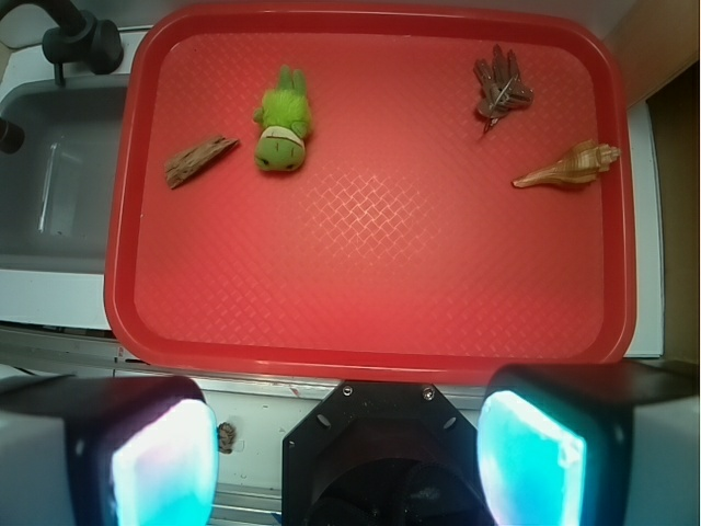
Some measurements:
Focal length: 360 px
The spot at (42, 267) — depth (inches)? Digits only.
13.1
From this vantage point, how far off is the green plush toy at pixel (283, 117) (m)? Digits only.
0.281
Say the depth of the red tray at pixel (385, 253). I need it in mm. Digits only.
290
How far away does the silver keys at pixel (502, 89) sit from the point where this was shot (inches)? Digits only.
11.5
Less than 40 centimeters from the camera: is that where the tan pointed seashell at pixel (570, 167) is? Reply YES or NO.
YES.
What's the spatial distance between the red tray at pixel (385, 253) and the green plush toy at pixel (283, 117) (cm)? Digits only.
13.4
